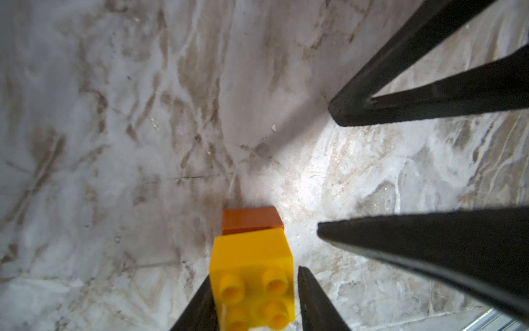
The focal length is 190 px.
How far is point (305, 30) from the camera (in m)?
0.089
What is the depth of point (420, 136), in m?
0.114
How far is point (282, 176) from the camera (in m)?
0.108
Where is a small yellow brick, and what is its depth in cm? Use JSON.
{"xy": [252, 263], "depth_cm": 7.0}
